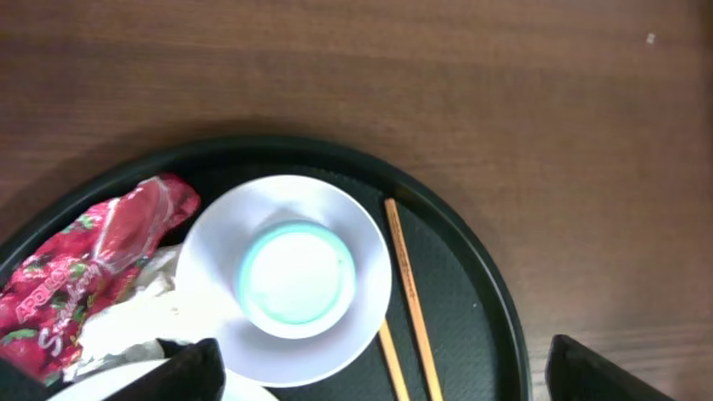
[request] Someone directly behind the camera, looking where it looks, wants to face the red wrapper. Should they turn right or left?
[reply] left
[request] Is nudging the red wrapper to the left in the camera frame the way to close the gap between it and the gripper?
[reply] no
